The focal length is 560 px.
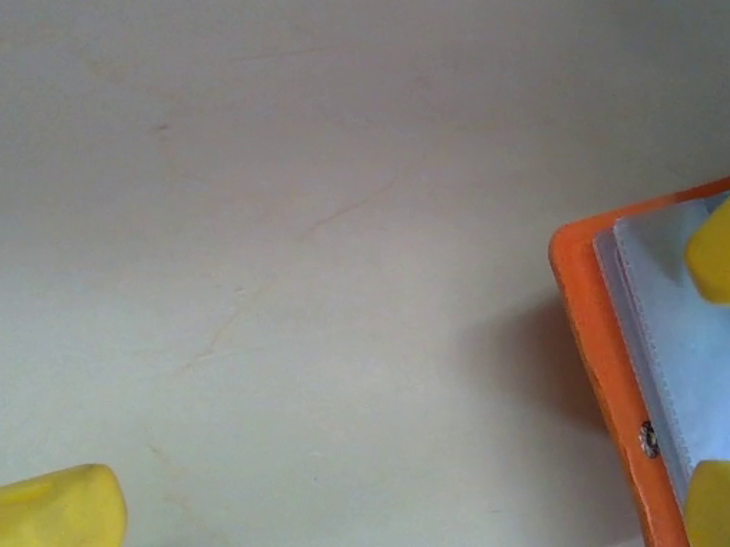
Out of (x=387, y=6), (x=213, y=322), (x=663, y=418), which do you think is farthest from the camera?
(x=387, y=6)

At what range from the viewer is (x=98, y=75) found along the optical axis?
0.144m

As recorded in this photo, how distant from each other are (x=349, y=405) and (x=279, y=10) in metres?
0.108

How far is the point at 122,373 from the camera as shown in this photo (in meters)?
0.135

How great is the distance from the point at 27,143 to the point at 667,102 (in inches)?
7.23

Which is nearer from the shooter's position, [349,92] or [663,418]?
[663,418]

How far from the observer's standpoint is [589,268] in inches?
4.83

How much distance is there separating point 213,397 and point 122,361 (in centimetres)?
2.3

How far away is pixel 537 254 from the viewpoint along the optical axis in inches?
6.29

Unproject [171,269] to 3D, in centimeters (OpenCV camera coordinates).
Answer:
(-4.7, -0.1, 14.0)

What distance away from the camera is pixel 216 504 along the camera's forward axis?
0.441 feet

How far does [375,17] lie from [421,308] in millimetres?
83

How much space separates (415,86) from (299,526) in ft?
0.397

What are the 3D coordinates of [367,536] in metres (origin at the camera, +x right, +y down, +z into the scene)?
(0.001, 0.066, 0.140)

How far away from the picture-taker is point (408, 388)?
0.147 m

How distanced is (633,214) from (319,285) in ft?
0.253

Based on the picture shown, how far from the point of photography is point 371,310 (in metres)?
0.148

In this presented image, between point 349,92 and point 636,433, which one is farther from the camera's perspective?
point 349,92

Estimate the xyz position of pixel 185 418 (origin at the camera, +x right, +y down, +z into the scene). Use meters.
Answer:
(-0.043, 0.035, 0.136)

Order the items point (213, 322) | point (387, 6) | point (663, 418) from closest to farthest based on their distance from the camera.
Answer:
1. point (663, 418)
2. point (213, 322)
3. point (387, 6)

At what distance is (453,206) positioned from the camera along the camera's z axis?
0.157m

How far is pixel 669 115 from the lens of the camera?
0.176m

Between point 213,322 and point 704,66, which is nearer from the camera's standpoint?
point 213,322
